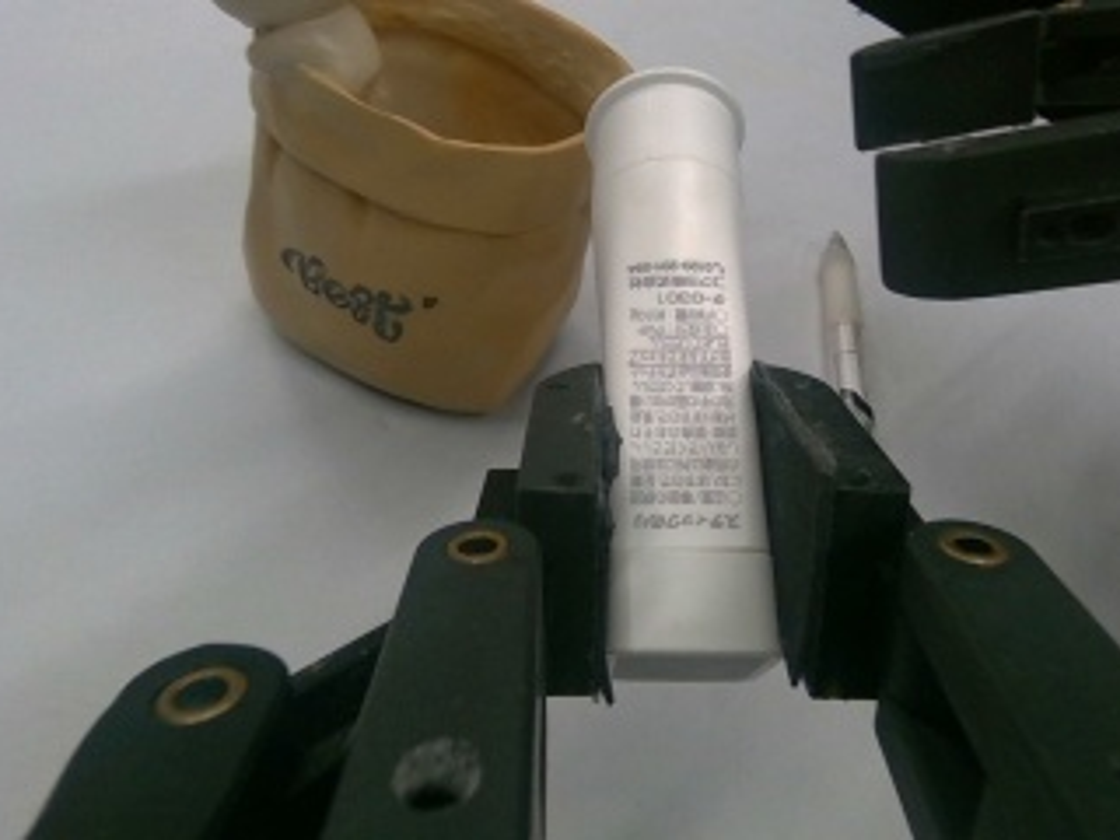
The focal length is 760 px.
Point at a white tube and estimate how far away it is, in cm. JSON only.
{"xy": [694, 628], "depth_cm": 8.1}
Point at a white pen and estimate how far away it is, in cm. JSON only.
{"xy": [838, 267], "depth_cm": 25.9}
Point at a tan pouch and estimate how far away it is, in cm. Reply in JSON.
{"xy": [414, 236], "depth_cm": 15.1}
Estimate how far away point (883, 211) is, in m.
0.115
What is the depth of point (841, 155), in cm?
33.4
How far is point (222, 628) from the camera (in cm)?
14.8
